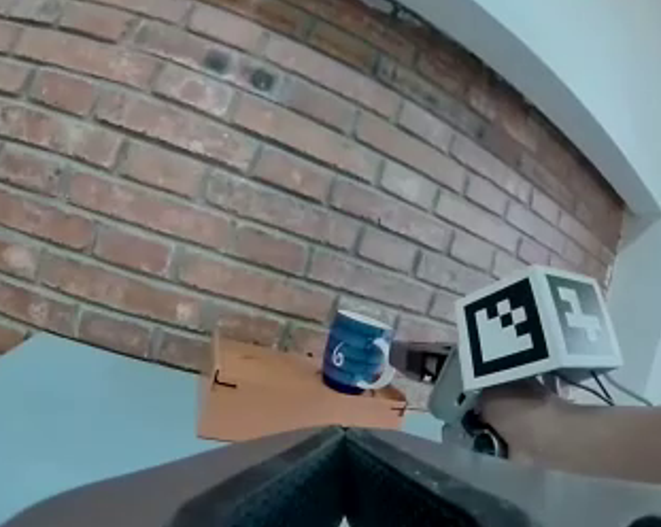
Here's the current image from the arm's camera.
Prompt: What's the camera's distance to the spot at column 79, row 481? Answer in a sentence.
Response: In this image, the depth of the spot at column 79, row 481 is roughly 6.8 in.

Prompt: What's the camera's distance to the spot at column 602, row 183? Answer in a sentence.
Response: In this image, the depth of the spot at column 602, row 183 is roughly 28.8 in.

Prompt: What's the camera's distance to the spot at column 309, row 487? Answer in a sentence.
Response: In this image, the depth of the spot at column 309, row 487 is roughly 3.3 in.

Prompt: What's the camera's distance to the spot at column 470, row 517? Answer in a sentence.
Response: In this image, the depth of the spot at column 470, row 517 is roughly 2.1 in.

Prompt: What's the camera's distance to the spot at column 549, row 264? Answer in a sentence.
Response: In this image, the depth of the spot at column 549, row 264 is roughly 26.2 in.

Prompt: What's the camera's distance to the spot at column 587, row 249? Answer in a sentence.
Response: In this image, the depth of the spot at column 587, row 249 is roughly 28.4 in.

